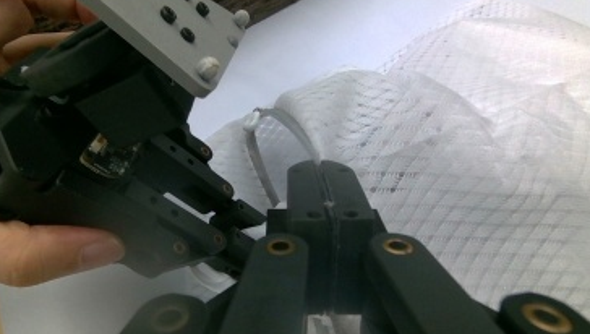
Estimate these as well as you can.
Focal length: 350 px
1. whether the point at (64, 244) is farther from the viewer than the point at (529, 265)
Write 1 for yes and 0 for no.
0
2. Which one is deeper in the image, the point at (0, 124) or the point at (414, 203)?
point at (414, 203)
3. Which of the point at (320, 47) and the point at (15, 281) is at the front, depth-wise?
point at (15, 281)
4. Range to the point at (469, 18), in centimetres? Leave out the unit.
30.5
